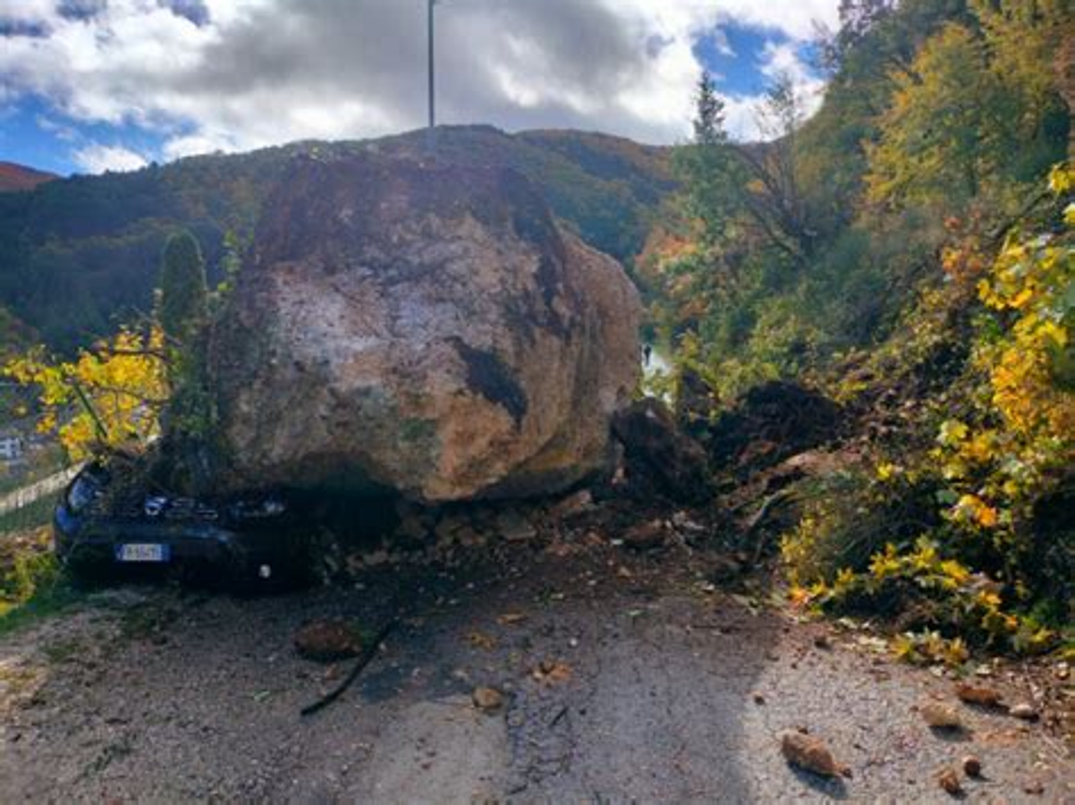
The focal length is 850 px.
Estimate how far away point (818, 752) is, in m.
3.458
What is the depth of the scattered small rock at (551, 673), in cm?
438.7
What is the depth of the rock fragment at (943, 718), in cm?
362.3
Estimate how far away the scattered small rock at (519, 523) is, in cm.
629.3
